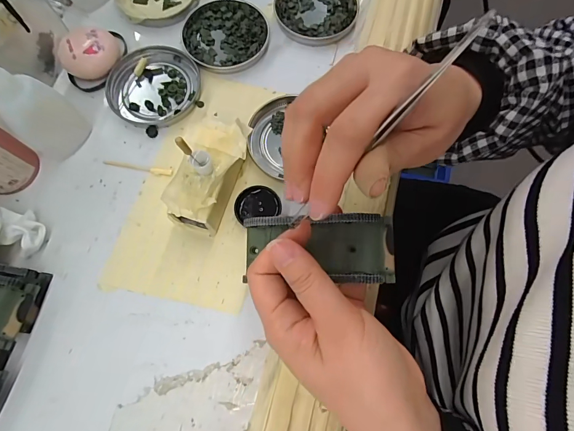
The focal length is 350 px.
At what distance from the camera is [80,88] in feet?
1.04

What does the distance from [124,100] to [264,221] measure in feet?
0.60

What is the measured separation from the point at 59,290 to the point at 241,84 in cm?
22.3

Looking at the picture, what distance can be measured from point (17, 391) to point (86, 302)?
0.231 feet

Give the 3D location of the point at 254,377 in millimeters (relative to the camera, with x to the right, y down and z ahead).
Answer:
(-23, 113, 245)

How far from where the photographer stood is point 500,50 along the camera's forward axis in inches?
8.30

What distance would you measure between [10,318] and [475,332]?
314mm

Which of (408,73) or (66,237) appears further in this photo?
(66,237)

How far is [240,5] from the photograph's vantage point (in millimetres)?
337

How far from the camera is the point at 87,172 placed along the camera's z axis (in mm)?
297

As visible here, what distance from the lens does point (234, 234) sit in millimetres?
276

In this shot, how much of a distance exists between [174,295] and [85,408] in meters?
0.09

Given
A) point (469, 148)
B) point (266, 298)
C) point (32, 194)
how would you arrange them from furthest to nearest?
point (32, 194), point (469, 148), point (266, 298)

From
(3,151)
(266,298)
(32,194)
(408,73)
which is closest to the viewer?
(408,73)

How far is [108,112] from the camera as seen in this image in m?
0.31

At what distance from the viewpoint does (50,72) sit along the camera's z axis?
321mm

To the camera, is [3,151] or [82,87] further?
[82,87]

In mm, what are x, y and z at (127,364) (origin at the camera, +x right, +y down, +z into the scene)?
(-111, 104, 249)

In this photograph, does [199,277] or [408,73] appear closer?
[408,73]

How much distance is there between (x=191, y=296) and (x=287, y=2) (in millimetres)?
285

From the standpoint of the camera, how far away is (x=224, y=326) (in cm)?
25.6

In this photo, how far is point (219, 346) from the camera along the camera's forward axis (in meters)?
0.25

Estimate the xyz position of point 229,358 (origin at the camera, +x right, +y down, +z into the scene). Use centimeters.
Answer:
(-4.1, 10.1, 24.9)
